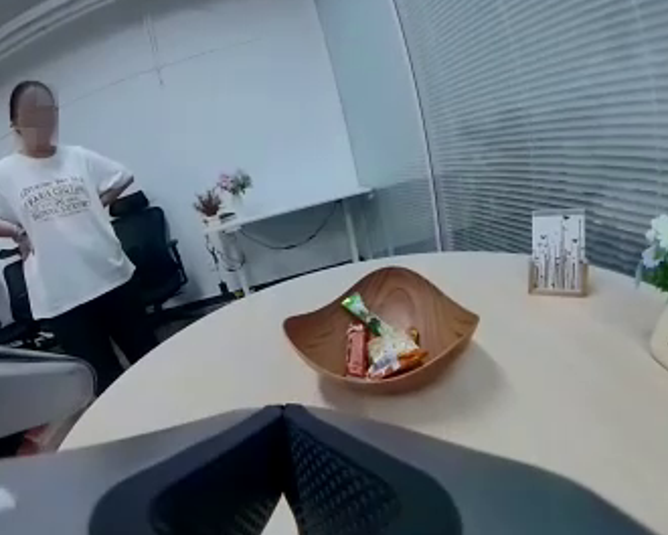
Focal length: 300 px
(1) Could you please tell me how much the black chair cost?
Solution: Sorry, the photo can't show its price.
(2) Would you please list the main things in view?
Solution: Table, wooden bowl, wrapped snacks, small stand, flowers, chair, desk, blinds, person
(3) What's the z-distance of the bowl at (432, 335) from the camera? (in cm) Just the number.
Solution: 42.3
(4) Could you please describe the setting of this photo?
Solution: It looks like an office room with a round, light-coloured table in the foreground.
